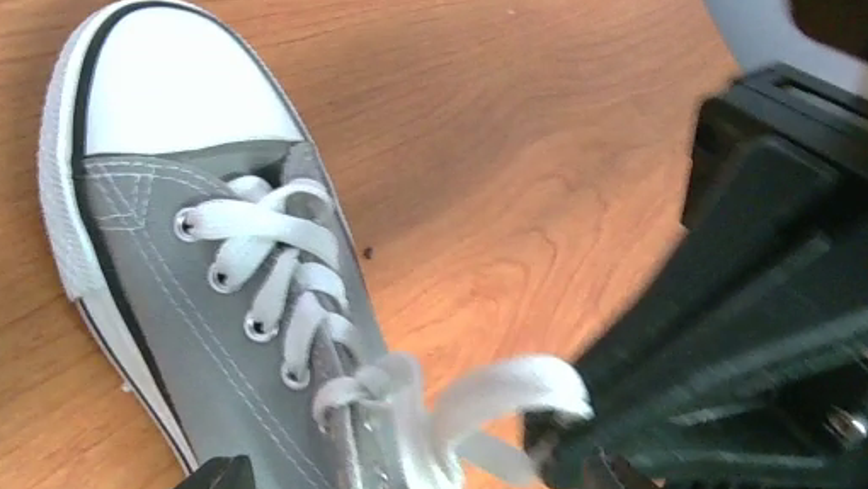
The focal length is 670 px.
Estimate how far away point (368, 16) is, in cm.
30.7
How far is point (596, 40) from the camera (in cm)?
43.2
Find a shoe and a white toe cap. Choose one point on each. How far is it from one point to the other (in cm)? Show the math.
Shoe: pixel (203, 246), depth: about 17.7 cm
White toe cap: pixel (176, 86), depth: about 19.0 cm
Gap across the image: about 4.8 cm
Depth gap = 19.0 - 17.7 = 1.3 cm
Total distance = sqrt(gap across the image^2 + depth gap^2) = sqrt(4.8^2 + 1.3^2) = 5.0 cm
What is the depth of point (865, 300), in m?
0.11
